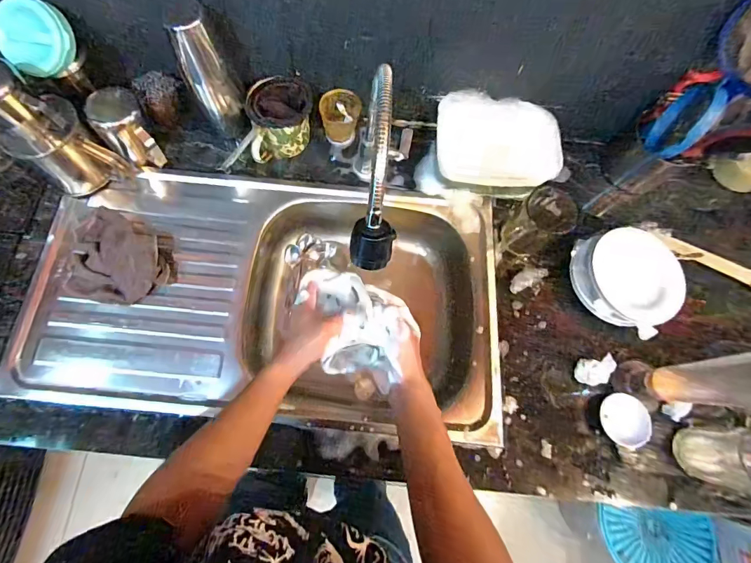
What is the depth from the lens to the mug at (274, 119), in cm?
69.2
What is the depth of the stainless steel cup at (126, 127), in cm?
68.0
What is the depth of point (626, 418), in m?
0.57
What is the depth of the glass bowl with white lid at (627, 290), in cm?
62.8
